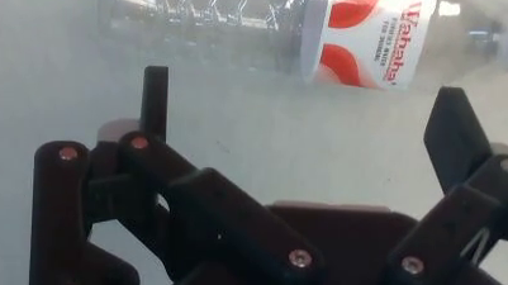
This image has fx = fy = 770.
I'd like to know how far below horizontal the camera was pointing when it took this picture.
60°
